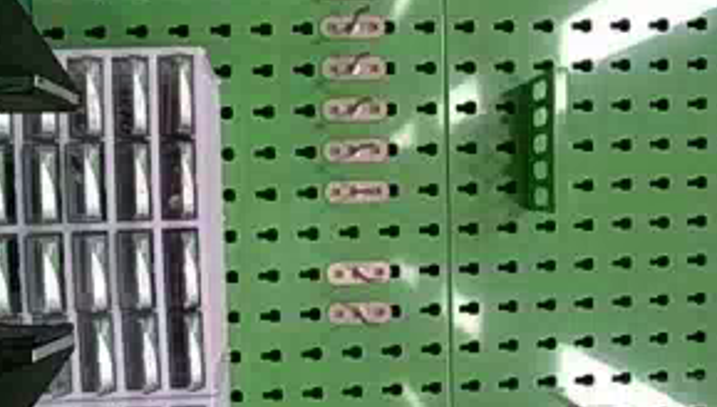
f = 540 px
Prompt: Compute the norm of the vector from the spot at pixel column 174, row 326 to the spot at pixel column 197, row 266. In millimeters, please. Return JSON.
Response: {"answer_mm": 71}

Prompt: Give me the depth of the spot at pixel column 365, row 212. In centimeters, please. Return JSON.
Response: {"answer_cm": 76.6}

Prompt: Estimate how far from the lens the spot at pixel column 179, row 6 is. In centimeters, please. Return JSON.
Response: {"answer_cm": 73.6}

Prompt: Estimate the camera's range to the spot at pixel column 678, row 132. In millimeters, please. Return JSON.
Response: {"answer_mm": 830}

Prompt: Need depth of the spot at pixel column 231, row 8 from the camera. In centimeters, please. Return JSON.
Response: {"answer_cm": 74.6}

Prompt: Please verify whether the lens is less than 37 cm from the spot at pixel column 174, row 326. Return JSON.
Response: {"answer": false}

